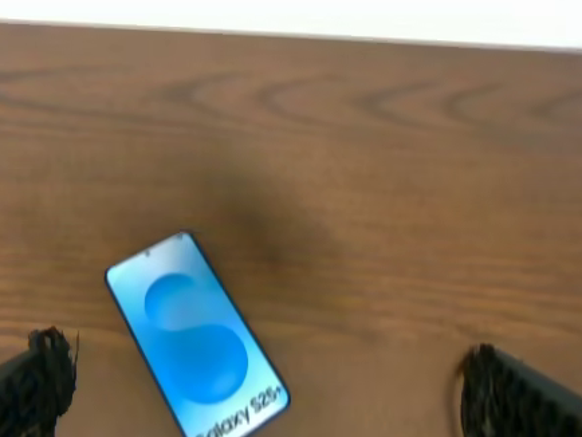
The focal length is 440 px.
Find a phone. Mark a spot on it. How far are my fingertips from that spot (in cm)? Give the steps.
Where the fingertips would meet: pixel (264, 371), depth ≈ 9.5 cm
Phone: pixel (225, 392), depth ≈ 30.1 cm
Ahead = object depth − fingertip depth = 30.1 − 9.5 = 20.6 cm
Right of the fingertips ≈ -2.9 cm
Down from the fingertips ≈ 8.7 cm
Total distance = √(ahead² + right² + down²) = √(20.6² + (-2.9)² + 8.7²) = 22.5 cm
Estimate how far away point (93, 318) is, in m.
0.325
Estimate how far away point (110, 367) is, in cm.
30.9
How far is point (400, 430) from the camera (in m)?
0.307
